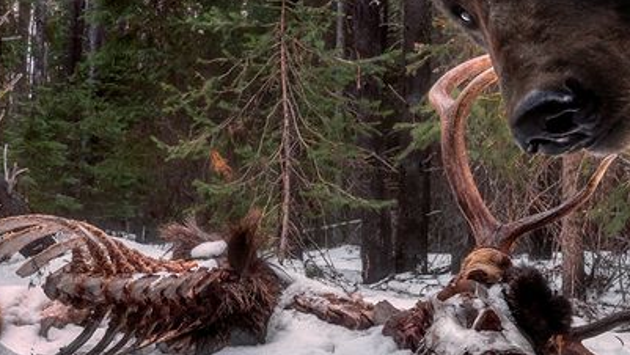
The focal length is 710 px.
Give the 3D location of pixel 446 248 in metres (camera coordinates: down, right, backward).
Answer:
(1.16, 2.12, -12.32)

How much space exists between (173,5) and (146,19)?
0.52 m

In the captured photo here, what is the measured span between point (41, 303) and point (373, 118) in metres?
6.83

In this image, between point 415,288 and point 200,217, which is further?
point 200,217

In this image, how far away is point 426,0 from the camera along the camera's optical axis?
9.25 meters

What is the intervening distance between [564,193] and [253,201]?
295 centimetres

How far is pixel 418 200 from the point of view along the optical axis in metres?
10.0

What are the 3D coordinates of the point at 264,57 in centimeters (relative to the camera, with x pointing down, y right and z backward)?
(-145, -61, -848)

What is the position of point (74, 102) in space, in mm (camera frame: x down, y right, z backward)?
(-1313, -4254, -12101)

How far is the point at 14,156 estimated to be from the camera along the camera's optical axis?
11.3 meters

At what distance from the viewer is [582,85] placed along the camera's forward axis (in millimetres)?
1865

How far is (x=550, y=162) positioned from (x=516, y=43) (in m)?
3.42

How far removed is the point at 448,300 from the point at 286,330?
0.75 meters

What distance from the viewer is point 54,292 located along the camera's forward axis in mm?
2677

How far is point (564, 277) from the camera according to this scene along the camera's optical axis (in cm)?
511

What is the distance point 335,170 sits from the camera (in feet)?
25.5

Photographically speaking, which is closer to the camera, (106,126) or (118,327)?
(118,327)

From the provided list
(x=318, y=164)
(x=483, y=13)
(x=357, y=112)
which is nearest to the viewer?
(x=483, y=13)

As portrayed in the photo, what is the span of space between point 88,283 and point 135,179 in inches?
371

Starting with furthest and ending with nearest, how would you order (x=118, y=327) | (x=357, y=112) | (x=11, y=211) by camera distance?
(x=357, y=112) → (x=11, y=211) → (x=118, y=327)

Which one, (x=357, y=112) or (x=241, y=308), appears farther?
(x=357, y=112)

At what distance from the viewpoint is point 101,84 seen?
12.1 metres

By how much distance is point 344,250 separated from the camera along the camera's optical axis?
44.7ft
